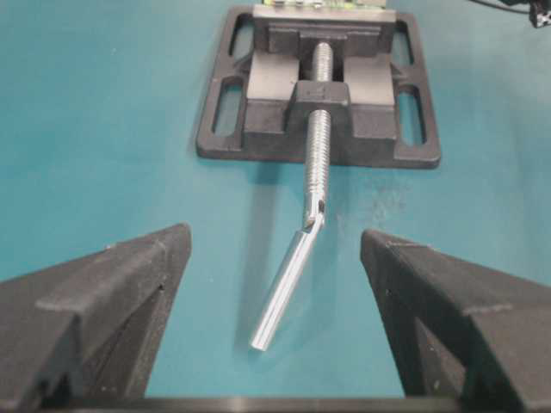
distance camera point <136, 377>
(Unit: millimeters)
Roughly 125 millimeters.
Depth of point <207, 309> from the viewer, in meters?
Estimated at 0.300 meters.
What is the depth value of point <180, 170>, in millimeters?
About 368 millimeters from the camera.
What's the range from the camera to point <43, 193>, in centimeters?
Close to 35.5 centimeters.
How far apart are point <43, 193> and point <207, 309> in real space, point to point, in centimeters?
14.1 centimeters or so.
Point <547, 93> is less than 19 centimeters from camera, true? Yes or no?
no
